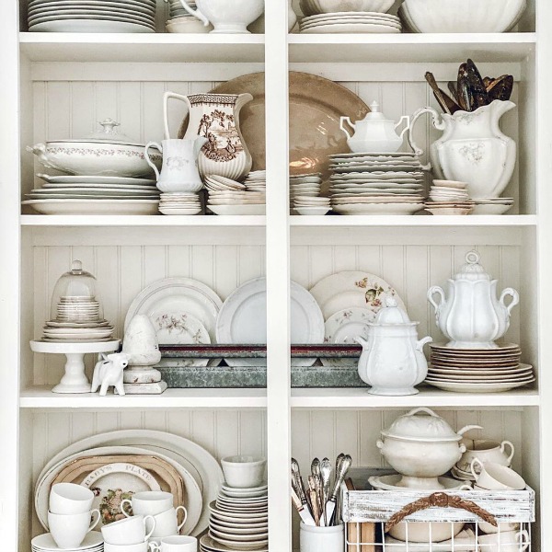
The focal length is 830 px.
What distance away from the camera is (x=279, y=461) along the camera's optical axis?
72.2 inches

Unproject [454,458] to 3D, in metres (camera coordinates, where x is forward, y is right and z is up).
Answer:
(1.90, 0.41, -0.42)

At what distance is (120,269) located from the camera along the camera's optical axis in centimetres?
213

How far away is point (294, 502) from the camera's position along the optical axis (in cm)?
192

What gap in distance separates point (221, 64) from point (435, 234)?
70cm

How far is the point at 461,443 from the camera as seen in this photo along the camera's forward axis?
6.57ft

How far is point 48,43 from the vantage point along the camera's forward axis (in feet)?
6.29

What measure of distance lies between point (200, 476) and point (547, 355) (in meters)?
0.90

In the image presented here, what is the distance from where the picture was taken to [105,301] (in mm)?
2133

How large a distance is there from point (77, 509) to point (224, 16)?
1.18 m

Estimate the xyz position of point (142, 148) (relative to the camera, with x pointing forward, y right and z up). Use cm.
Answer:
(197, -32, 30)

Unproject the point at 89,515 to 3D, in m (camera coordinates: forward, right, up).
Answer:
(1.89, -0.42, -0.55)

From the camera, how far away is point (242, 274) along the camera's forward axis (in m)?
2.13

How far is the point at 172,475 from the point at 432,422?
65 centimetres

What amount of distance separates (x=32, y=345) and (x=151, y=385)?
292mm

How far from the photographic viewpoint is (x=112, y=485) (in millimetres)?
2064

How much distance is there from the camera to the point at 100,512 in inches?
81.2

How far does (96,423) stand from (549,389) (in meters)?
1.12
